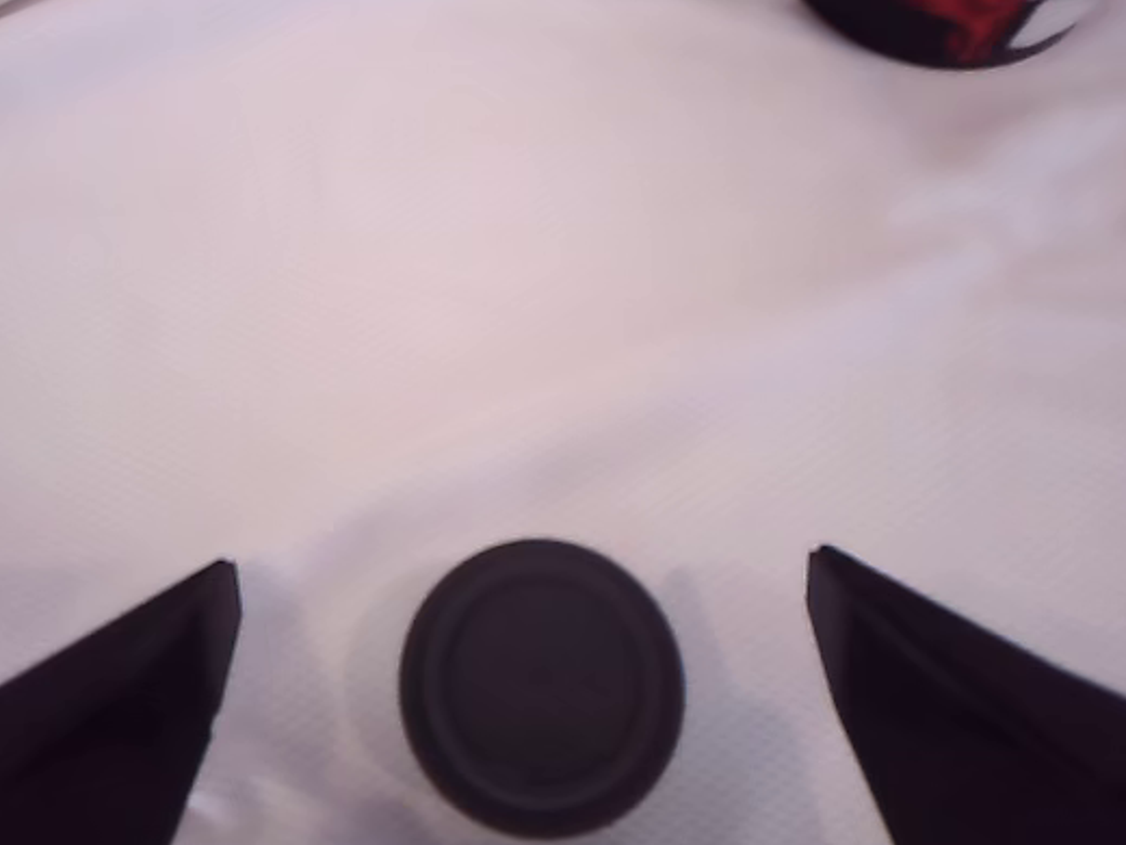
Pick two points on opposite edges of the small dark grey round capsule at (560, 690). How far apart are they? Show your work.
Real size ≈ 3.4 cm
Edges: (399, 690), (683, 690)
Size in pixels = 683 − 399 = 284 px
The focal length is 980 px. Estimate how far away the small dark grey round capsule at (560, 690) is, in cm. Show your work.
Depth = focal length × real size ÷ size in pixels = 980 × 3.4 ÷ 284 = 11.7 cm
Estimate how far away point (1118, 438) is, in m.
0.169
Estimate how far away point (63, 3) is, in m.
0.204
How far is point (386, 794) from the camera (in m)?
0.147
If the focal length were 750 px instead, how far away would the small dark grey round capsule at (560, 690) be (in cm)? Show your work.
Depth = focal length × real size ÷ size in pixels = 750 × 3.4 ÷ 284 = 9.0 cm
